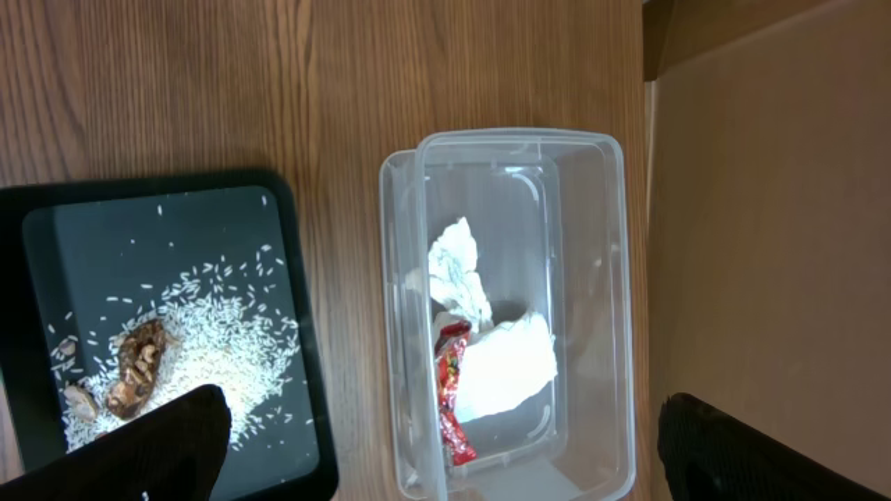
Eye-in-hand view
To move the black tray at (78, 235) toward the frame edge it is already nearest, should the wrist yaw right or left? -> Right.
Should a rope on the black tray at (78, 235) be pulled leftwards to centre it in the frame? -> No.
